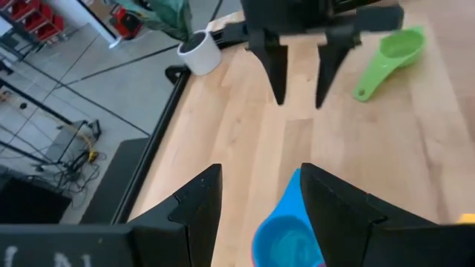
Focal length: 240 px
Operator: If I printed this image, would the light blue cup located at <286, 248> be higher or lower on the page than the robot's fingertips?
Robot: Lower
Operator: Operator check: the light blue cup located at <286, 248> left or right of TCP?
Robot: Right
